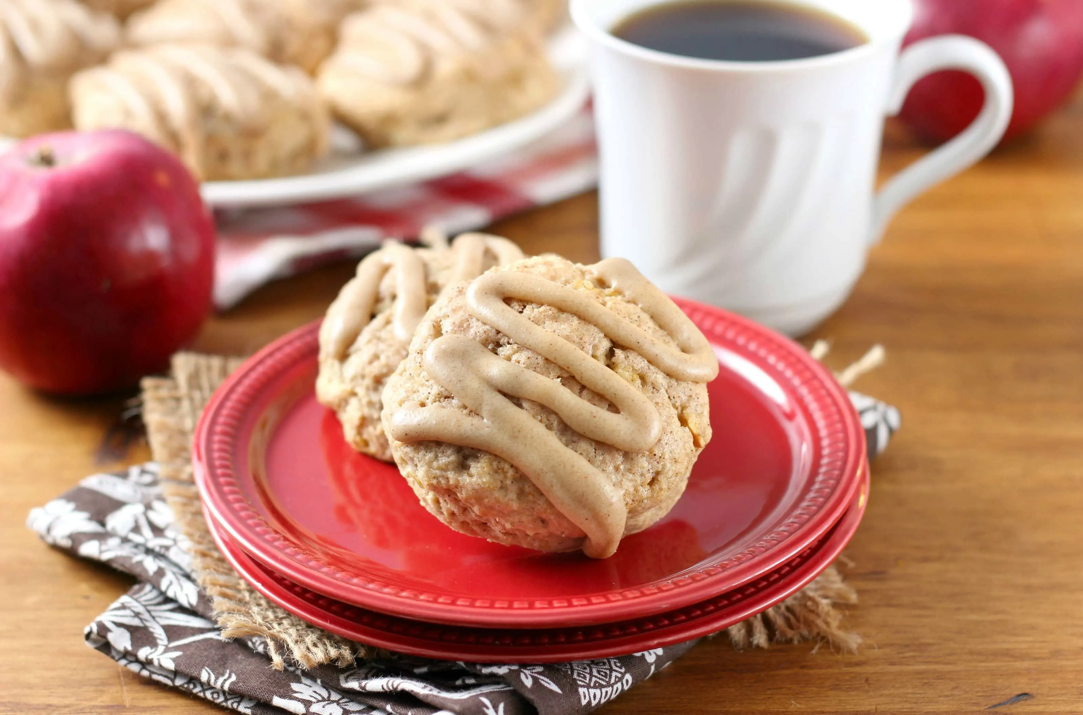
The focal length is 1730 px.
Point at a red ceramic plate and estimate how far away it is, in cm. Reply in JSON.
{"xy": [519, 588], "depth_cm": 39.2}
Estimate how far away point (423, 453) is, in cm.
38.7
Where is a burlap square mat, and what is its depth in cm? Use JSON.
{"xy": [327, 646], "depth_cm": 39.4}
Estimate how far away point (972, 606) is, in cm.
42.1
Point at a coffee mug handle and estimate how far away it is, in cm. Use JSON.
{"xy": [961, 143], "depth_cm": 52.3}
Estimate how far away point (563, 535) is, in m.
0.391
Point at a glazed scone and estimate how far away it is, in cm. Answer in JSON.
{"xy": [551, 405], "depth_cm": 38.0}
